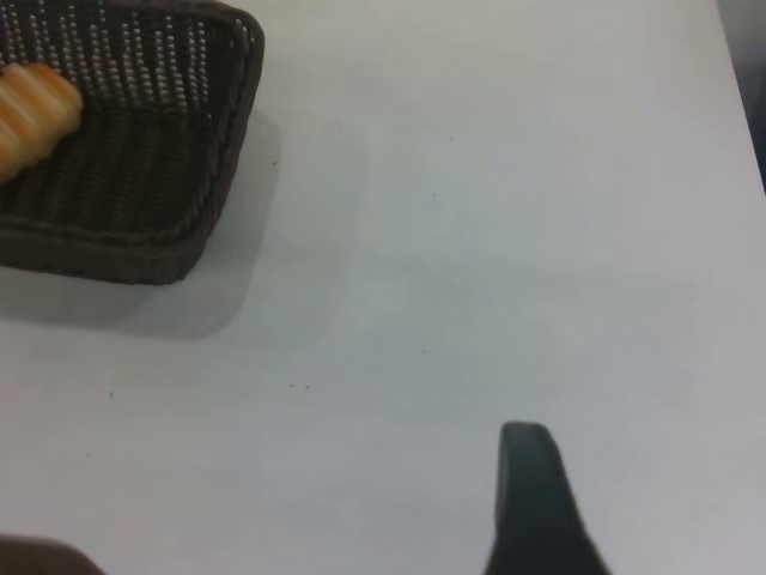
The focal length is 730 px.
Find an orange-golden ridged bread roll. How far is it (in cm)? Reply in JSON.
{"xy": [41, 107], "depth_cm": 49.3}
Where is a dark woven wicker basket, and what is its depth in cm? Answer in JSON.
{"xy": [123, 206], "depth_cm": 50.3}
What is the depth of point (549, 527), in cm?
9.2
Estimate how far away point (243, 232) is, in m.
0.51
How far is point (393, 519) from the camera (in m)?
0.42
